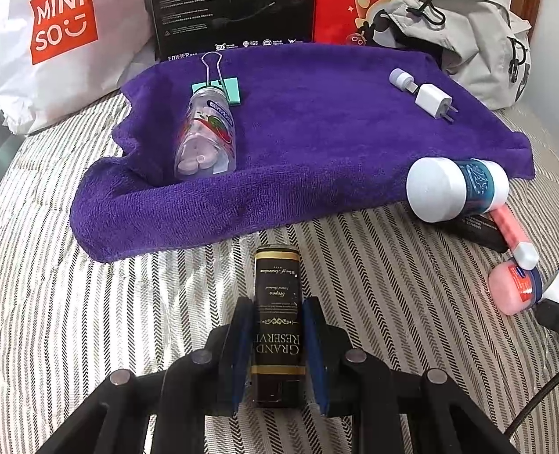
(1) If you measured from the camera, would point (298,293) or point (158,42) be closer?
Solution: Going with point (298,293).
(2) Tell me the distance between the camera and point (483,94).
Solution: It's roughly 26.1 cm from the lens.
(3) How much more distant from the viewpoint is point (323,94) than point (230,393)?
Solution: Just about 17.6 cm.
(4) What is the depth value of point (92,225)?
Solution: It's about 11.5 cm away.
(5) How far away does point (445,223) sit from the point where this was shot?
Solution: I'd say 14.8 cm.
(6) Could you work out the distance between point (92,225) and point (230,393)?
Solution: approx 10.8 cm
